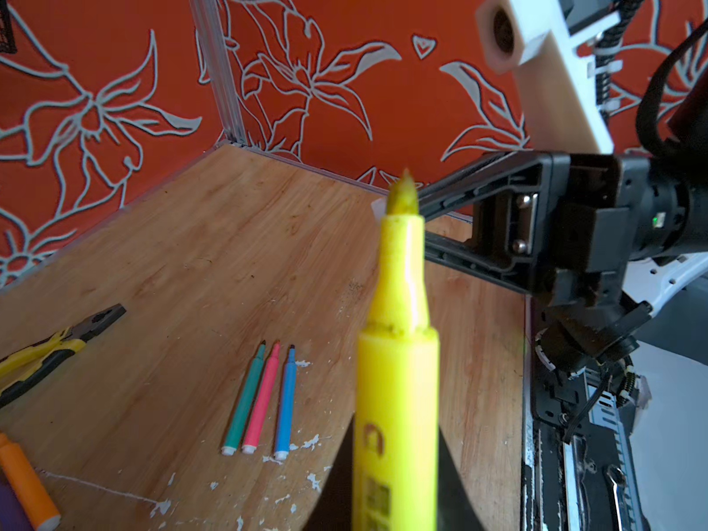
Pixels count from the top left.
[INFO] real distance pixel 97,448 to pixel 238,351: 15 cm
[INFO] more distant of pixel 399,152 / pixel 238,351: pixel 399,152
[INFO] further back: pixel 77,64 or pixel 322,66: pixel 322,66
